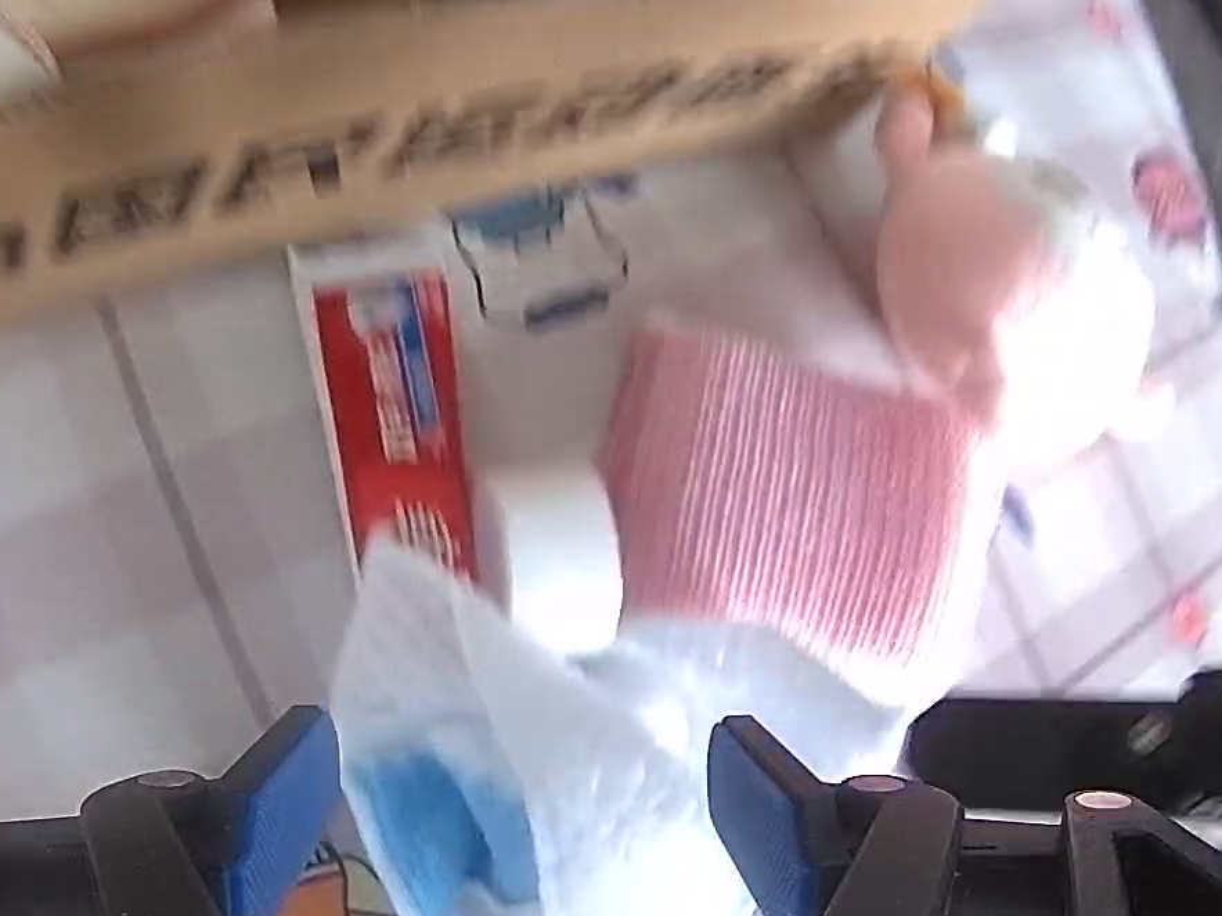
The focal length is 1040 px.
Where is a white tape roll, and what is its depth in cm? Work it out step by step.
Position in the image: (557, 550)
Edge pixels: (484, 567), (619, 552)
Size in pixels = sqrt((619 - 484)^2 + (567 - 552)^2) = 136 px
Actual size: about 3.1 cm
Depth = focal length * actual size / size in pixels = 1040 * 3.1 / 136 = 23.7 cm
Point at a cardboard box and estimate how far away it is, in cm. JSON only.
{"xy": [356, 162], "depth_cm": 22.9}
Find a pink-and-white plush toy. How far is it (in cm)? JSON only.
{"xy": [979, 259], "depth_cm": 26.5}
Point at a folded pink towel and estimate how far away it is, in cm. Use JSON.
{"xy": [785, 501], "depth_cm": 26.6}
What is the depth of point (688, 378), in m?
0.28
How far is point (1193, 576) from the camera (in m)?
0.32
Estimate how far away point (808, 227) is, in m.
0.32
